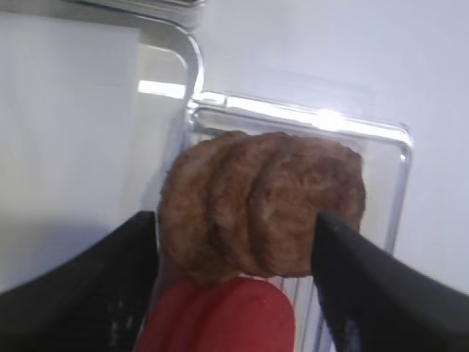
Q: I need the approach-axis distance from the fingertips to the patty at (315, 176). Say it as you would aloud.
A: Four inches.
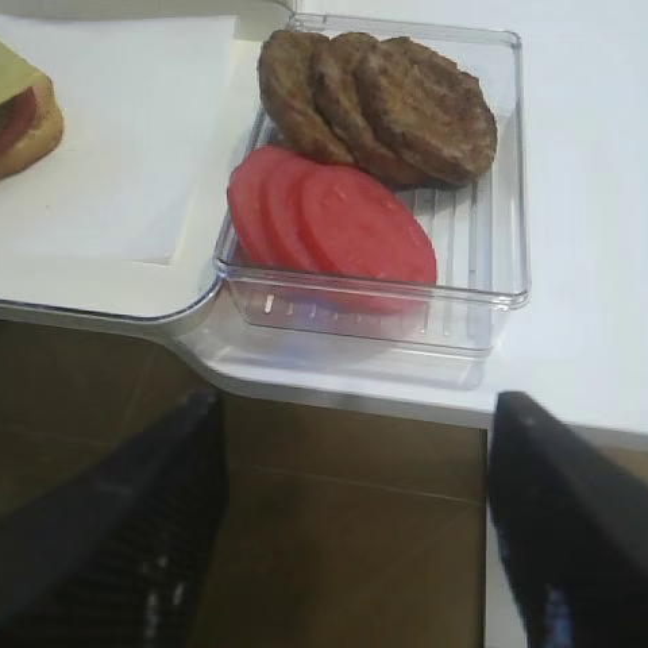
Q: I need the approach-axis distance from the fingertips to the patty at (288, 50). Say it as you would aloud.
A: Ten inches.
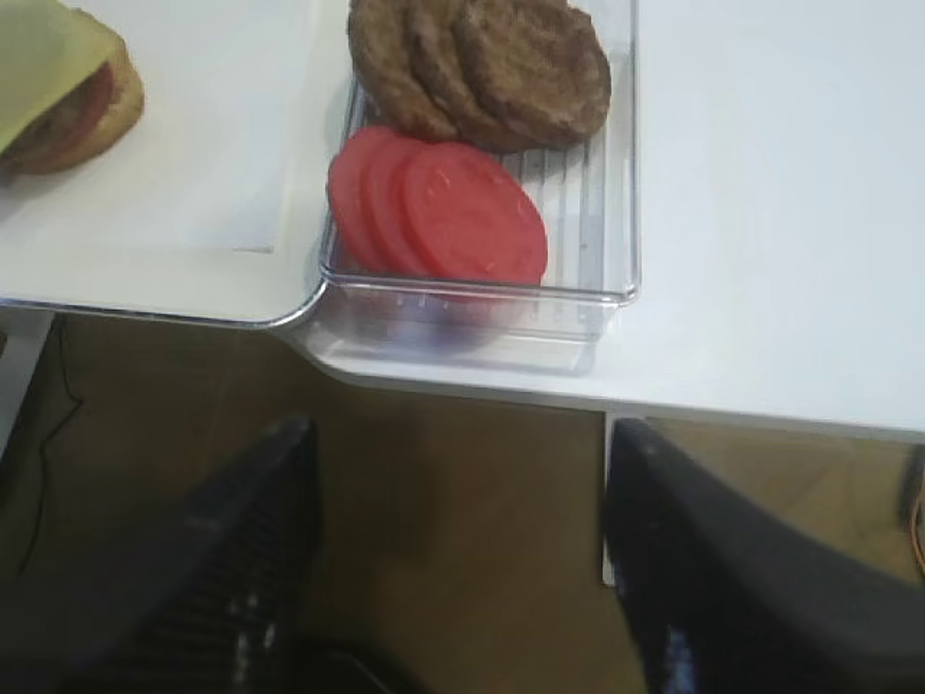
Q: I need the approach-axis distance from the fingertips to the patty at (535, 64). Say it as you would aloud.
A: Ten inches.
